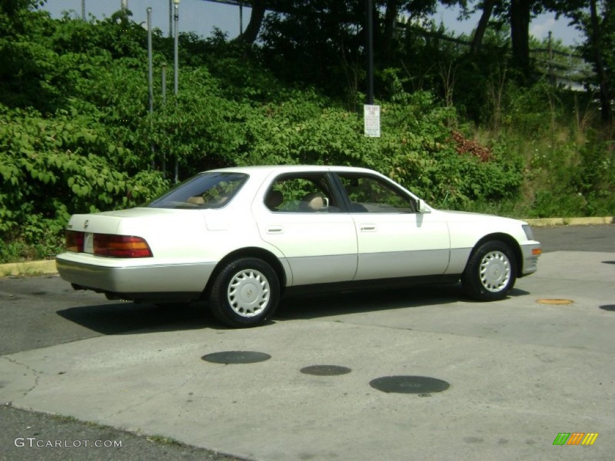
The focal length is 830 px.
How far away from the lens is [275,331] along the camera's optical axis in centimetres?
778

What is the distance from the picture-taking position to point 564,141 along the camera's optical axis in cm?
2439

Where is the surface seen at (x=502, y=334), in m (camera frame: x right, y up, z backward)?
(1.75, -0.93, -7.47)

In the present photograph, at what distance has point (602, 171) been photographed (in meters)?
22.0

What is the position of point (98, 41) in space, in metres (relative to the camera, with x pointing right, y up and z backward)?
(-4.95, 4.49, -19.78)

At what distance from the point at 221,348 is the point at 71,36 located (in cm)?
1415

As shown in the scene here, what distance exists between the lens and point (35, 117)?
47.3 ft

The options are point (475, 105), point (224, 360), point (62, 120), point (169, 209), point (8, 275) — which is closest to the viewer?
point (224, 360)

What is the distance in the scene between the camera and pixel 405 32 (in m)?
27.9

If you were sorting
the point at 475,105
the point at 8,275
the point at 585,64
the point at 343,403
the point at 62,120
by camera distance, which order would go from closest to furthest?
the point at 343,403 → the point at 8,275 → the point at 62,120 → the point at 475,105 → the point at 585,64

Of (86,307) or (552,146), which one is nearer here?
(86,307)

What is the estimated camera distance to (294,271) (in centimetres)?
800

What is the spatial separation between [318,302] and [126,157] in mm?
6143

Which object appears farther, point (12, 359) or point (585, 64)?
point (585, 64)

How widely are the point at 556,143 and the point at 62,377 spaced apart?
67.2 ft

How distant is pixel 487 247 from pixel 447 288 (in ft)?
4.30

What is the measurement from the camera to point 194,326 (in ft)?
26.5

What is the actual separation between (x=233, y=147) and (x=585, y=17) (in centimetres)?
1970

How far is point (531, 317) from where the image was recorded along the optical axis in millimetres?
8305

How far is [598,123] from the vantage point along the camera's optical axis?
2888cm

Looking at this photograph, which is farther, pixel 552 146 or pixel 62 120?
pixel 552 146

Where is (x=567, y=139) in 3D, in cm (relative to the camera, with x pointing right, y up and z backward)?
(770, 269, -2467)

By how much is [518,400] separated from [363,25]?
21.3 meters
